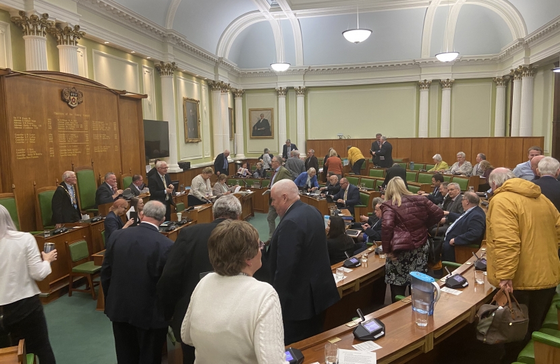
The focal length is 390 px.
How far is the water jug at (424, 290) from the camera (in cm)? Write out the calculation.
Opposite edges: (424, 273), (428, 315)
True span ~ 32.2 cm
Span in the image = sqrt((428 - 424)**2 + (315 - 273)**2) = 42 px
Depth = focal length * true span / span in the image = 390 * 32.2 / 42 = 299.0 cm
